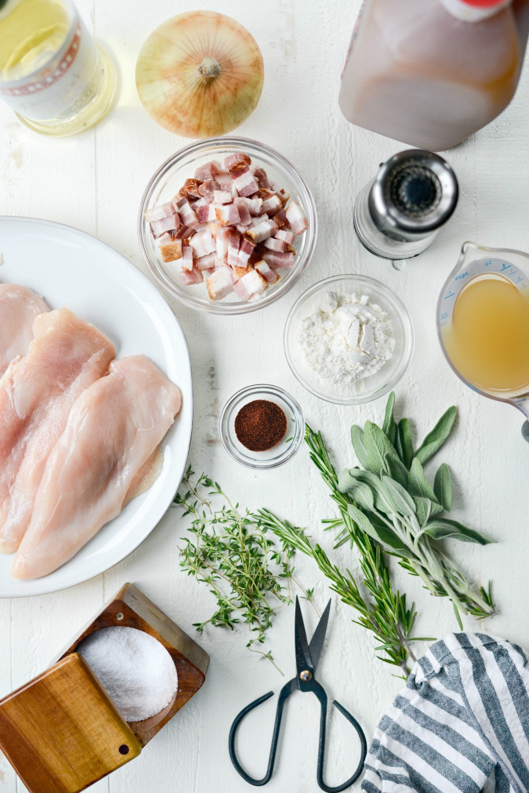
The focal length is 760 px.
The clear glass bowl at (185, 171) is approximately 12.4cm in width.
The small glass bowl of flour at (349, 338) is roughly 9.1cm across.
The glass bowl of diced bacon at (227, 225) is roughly 12.0cm across.
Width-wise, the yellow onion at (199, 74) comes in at 8.4cm.
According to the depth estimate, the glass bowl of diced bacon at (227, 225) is 50.4cm from the camera.
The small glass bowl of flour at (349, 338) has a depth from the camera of 52.2cm.
